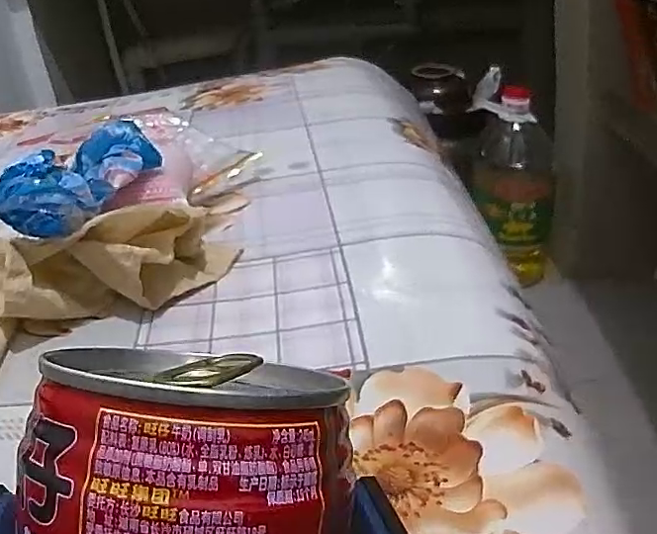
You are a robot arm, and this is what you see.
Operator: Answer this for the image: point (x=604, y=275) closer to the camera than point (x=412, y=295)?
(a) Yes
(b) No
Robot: (b)
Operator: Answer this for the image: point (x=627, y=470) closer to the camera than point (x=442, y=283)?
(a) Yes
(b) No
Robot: (b)
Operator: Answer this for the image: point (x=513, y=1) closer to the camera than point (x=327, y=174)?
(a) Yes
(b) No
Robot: (b)
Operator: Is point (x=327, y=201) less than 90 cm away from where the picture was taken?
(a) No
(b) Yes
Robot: (b)
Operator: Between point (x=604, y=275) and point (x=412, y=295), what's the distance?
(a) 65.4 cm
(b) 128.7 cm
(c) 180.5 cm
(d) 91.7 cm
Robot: (d)
